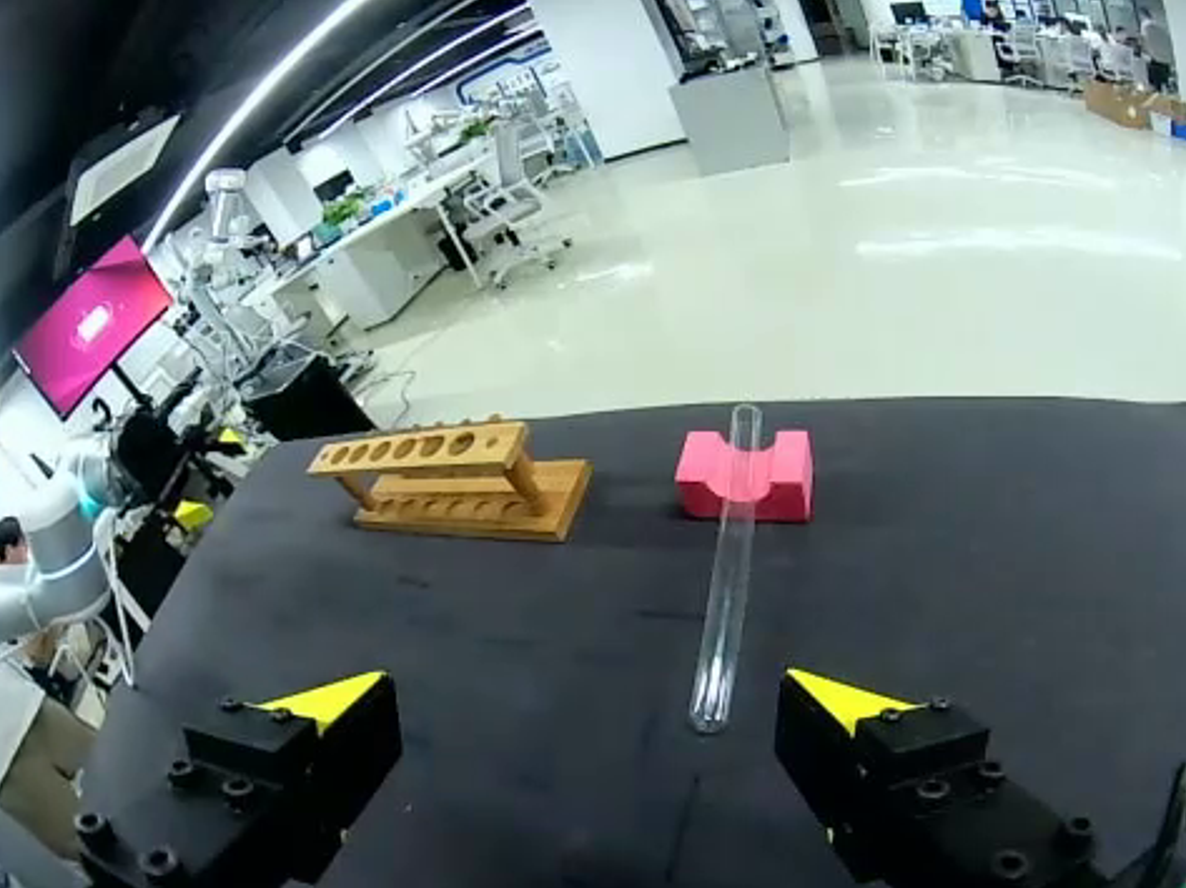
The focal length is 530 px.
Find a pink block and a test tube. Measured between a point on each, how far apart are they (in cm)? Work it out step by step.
Pink block: pixel (781, 472), depth ≈ 29.2 cm
Test tube: pixel (738, 523), depth ≈ 30.8 cm
Offset across the image ≈ 3.6 cm
Depth offset = 30.8 - 29.2 = 1.6 cm
Straight-line distance = √(offset across the image² + depth offset²) = √(3.6² + 1.6²) = 3.9 cm
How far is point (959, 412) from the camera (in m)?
0.309
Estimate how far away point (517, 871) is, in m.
0.223
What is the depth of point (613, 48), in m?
3.451
